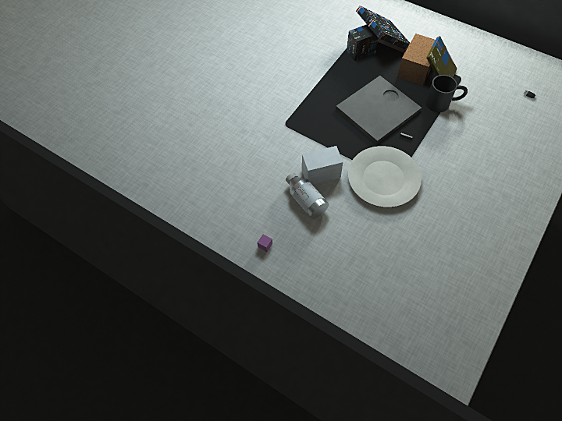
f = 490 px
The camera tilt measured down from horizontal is 61°.
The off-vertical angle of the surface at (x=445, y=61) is 40°.
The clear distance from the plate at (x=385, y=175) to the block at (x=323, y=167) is 18 millimetres.
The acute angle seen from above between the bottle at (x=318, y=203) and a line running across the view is 54°.
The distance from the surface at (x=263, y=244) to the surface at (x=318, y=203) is 162 millimetres.
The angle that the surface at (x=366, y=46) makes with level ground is 90°.
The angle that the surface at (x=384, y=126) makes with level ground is 0°.
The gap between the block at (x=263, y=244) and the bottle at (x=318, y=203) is 108 millimetres.
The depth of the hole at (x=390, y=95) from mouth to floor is 6 millimetres.
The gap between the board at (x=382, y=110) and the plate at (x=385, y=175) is 17 millimetres.
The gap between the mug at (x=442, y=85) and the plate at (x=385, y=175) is 177 millimetres.
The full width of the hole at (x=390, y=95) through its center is 43 millimetres.
